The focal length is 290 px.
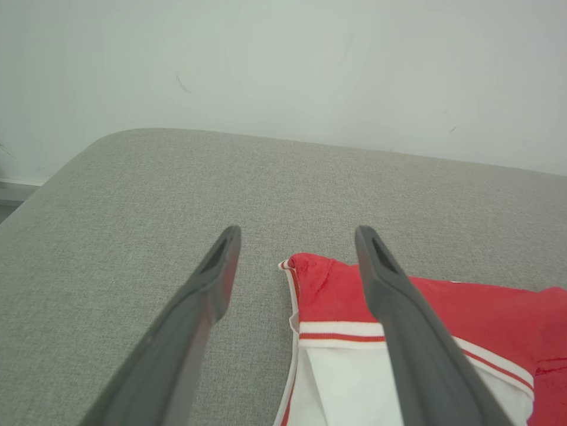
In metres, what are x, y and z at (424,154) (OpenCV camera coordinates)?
(0.317, -0.133, 0.634)

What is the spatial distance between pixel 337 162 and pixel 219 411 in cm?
31.8

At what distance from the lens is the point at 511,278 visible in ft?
0.86

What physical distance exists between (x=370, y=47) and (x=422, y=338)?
563 millimetres

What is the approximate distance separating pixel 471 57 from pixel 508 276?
448mm

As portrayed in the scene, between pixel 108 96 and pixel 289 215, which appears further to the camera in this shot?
pixel 108 96

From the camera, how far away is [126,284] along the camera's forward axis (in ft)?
0.76

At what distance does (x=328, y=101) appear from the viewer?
0.57 meters

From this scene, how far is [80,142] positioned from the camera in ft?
2.10

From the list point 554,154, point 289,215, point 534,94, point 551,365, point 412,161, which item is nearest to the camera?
point 551,365

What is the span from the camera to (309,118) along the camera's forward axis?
23.25 inches

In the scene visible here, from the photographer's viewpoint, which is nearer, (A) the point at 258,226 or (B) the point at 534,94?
(A) the point at 258,226

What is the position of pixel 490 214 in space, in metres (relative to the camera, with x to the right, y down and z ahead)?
(0.248, 0.002, 0.333)

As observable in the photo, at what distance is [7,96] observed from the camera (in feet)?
1.91

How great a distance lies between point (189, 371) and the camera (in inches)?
2.65

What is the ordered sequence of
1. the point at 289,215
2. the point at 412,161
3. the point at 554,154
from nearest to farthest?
the point at 289,215, the point at 412,161, the point at 554,154

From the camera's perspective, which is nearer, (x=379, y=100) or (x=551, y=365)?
(x=551, y=365)

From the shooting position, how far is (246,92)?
563 millimetres

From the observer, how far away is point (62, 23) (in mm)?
498

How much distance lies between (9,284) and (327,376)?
0.26 m

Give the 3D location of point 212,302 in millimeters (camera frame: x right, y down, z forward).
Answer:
(-20, 25, 83)

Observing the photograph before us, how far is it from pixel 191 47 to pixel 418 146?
50.2 centimetres

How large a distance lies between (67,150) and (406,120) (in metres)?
0.75
